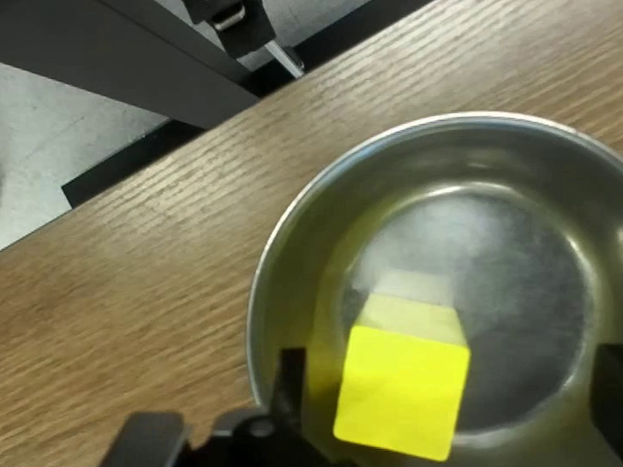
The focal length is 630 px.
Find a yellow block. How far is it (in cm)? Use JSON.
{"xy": [406, 362], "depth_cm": 15.4}
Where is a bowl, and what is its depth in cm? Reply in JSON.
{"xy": [482, 202], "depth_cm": 20.0}
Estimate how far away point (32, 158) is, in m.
0.936
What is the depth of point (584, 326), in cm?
20.5
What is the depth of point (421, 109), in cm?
20.2
